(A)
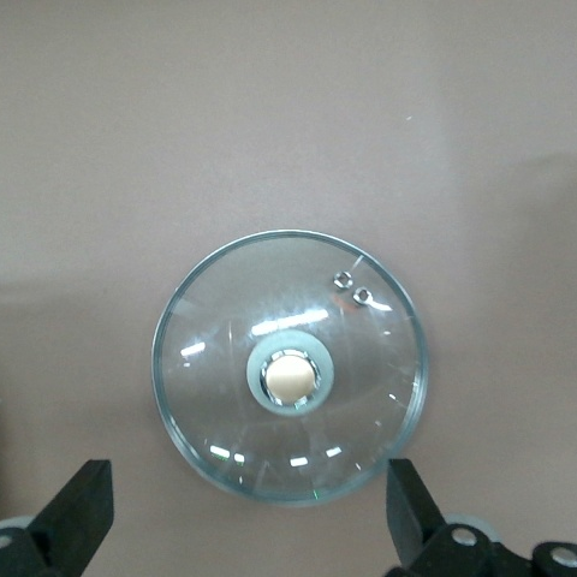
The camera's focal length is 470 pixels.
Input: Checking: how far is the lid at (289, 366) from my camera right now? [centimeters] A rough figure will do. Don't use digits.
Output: Thirty-seven centimetres.
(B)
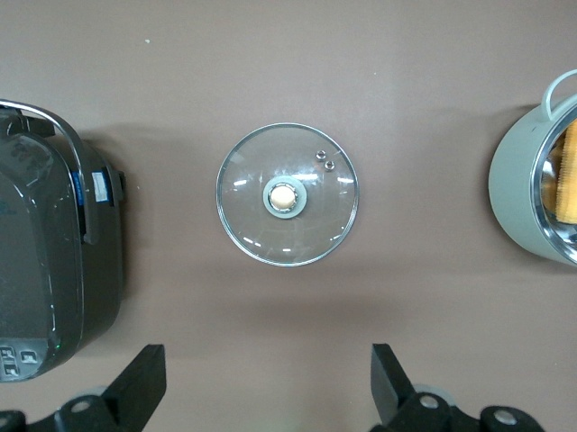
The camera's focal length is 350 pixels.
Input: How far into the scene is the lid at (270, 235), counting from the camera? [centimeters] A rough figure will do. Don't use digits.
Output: Sixty centimetres.
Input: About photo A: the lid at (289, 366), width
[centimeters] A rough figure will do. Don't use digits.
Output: Twenty-four centimetres.
